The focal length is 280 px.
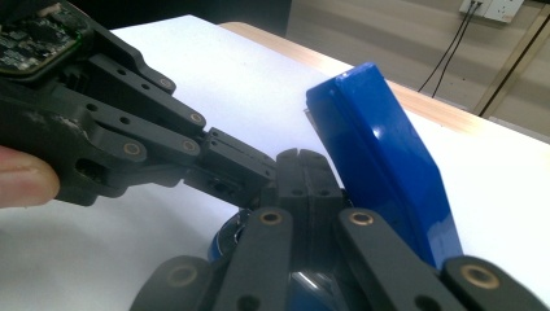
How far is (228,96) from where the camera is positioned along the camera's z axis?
271 mm

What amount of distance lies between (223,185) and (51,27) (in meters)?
0.08

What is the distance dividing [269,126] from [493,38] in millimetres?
1222

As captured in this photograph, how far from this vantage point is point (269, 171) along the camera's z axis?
0.413 ft

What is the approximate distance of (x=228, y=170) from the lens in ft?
0.39

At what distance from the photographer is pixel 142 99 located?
11.3 cm

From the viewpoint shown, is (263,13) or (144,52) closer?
(144,52)

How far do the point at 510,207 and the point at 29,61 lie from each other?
0.880 feet

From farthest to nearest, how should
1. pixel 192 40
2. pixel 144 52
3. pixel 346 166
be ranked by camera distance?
1. pixel 192 40
2. pixel 144 52
3. pixel 346 166

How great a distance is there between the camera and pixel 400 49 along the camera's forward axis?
4.064ft

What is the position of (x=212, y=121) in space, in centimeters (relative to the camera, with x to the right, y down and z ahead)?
(-5.3, -2.9, 23.9)

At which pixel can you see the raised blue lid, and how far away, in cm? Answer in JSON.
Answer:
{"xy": [383, 162], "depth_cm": 7.2}

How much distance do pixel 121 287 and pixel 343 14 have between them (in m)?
1.44

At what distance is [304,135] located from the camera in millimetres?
235

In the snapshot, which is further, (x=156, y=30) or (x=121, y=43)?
(x=156, y=30)

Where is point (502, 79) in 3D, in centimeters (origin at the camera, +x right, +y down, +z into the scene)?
(88.6, -29.3, 108.6)

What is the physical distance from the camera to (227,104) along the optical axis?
260 millimetres

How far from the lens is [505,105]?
1.13 m
